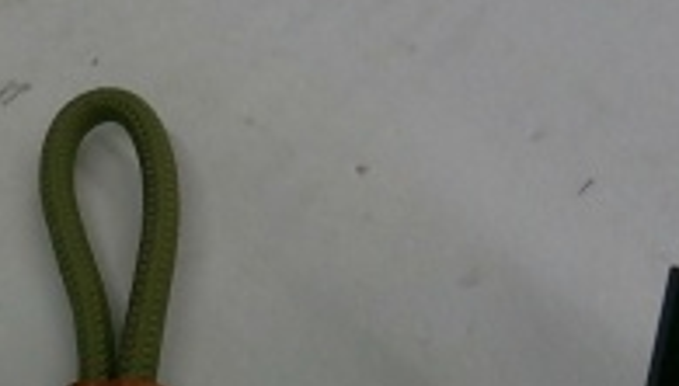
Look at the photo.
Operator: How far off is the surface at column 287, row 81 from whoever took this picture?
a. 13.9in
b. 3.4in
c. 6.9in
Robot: c. 6.9in
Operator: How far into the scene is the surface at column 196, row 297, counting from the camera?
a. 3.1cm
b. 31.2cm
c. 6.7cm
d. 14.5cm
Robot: d. 14.5cm
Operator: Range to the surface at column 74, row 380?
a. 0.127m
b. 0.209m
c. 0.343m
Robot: a. 0.127m
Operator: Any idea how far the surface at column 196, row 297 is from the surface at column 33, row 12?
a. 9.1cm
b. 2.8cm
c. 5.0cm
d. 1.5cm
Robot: a. 9.1cm
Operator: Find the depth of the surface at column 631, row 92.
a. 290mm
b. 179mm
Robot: b. 179mm
